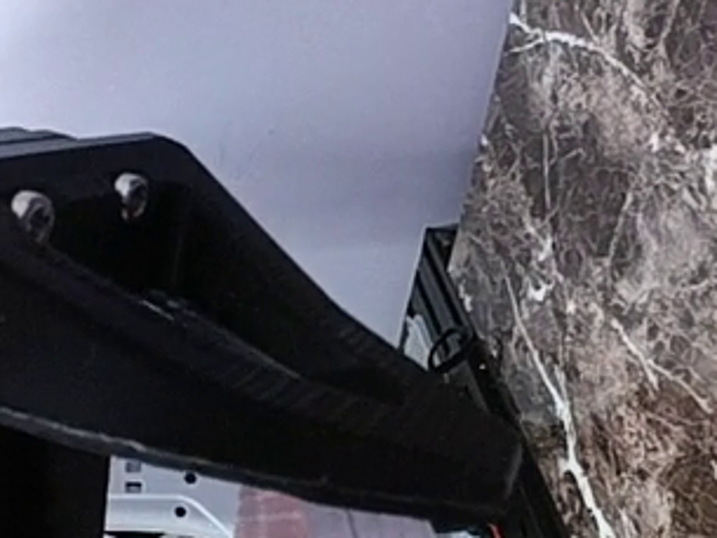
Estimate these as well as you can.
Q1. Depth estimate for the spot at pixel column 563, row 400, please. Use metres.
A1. I'd say 0.404 metres.

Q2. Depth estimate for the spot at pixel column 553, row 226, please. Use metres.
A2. I'd say 0.420 metres.

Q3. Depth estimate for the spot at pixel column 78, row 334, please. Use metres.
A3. I'd say 0.077 metres.

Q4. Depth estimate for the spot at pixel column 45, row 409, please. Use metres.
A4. I'd say 0.078 metres.

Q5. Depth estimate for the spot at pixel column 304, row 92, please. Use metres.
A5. I'd say 0.545 metres.

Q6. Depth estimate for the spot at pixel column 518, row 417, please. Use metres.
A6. I'd say 0.457 metres.

